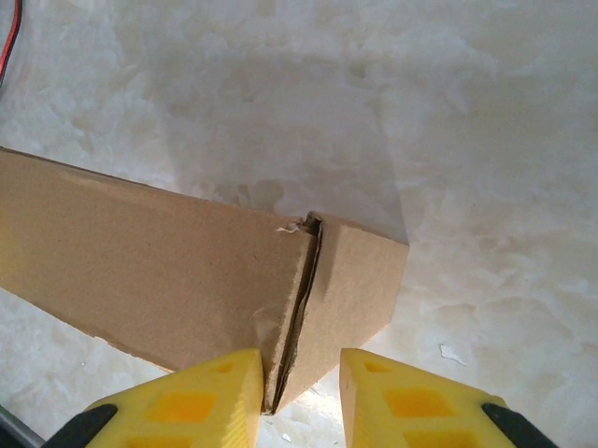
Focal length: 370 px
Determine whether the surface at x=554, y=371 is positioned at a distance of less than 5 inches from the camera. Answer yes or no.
No.
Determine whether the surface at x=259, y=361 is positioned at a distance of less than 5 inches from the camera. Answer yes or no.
Yes.
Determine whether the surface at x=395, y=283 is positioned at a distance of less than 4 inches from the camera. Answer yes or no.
No.
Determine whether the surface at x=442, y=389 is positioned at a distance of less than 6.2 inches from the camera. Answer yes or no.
Yes.
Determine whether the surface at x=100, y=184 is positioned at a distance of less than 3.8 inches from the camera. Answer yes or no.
No.
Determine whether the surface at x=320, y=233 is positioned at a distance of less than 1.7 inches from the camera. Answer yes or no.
No.
